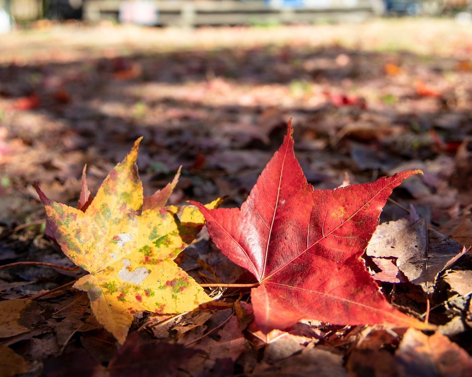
how far away is the dry brown leaf @ 415,249 from the camera in this shot
(Unit: millimetres) Use a full sentence.
From where the picture was taken, the dry brown leaf @ 415,249 is about 185 mm away.
Give me the depth of pixel 427,296. (Unit: millimetres) Use a full sentence.
Looking through the camera, pixel 427,296 is about 168 mm away.
what depth is pixel 268,271 at
(Unit: millimetres) Use a full sentence.
Measured from the camera, pixel 268,271 is 170 mm away.
The dry brown leaf @ 415,249 and pixel 153,239: distance, in millimetres? Use a full sentence.
The distance from the dry brown leaf @ 415,249 to pixel 153,239 is 87 mm.
Report the depth value at pixel 153,239. (Unit: millimetres) Use a full sentence.
Measured from the camera, pixel 153,239 is 173 mm away.
Give the depth of pixel 192,217 relative to the camera. (Unit: millimetres) Use a full sentence.
The camera sees pixel 192,217 at a depth of 175 mm.
